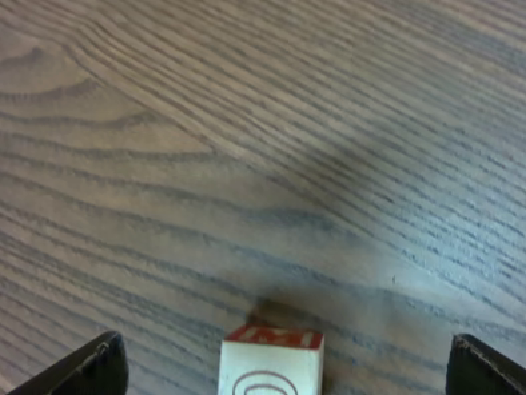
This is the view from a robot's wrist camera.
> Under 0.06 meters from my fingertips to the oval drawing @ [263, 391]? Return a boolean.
true
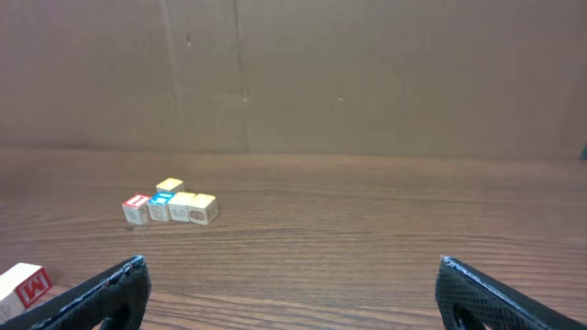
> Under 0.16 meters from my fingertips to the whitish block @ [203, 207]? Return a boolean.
false
